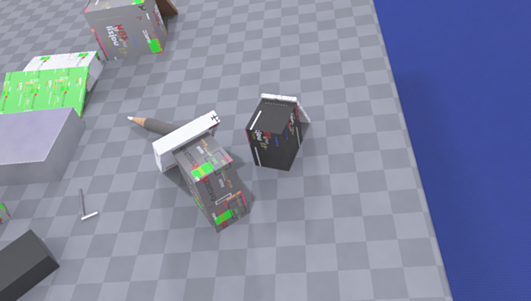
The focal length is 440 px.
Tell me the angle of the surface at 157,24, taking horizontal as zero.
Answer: 90°.
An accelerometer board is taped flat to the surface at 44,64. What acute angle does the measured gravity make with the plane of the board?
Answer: 90°.
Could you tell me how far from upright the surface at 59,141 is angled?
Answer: 1°.
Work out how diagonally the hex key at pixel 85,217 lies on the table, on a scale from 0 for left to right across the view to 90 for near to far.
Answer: 67°.
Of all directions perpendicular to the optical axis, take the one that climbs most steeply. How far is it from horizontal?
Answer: 45°.
